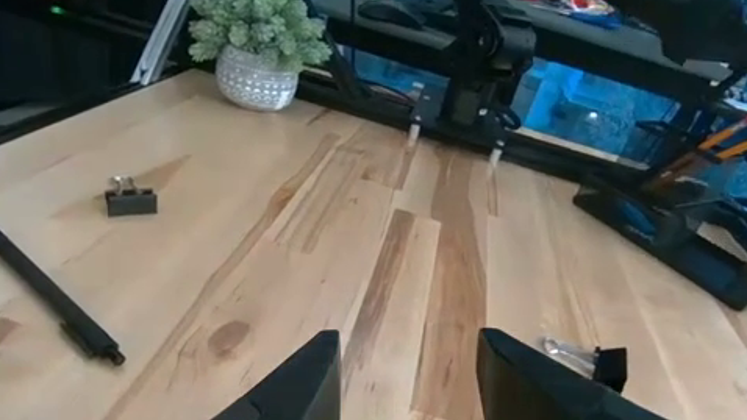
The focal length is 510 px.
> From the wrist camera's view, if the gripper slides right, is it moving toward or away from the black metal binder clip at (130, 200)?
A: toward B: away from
B
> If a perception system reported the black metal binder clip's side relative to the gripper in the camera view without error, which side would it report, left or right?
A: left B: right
A
